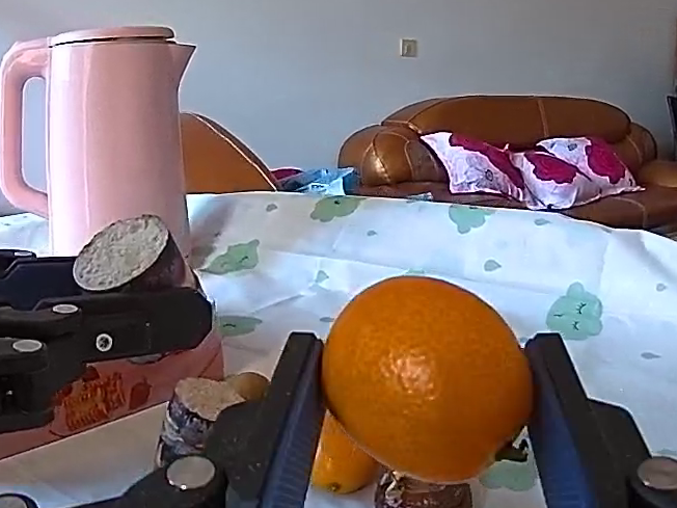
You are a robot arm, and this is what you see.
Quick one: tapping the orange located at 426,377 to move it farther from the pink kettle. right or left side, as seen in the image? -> left
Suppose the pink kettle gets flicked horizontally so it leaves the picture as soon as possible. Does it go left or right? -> left
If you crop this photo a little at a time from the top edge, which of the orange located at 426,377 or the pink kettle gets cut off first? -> the pink kettle
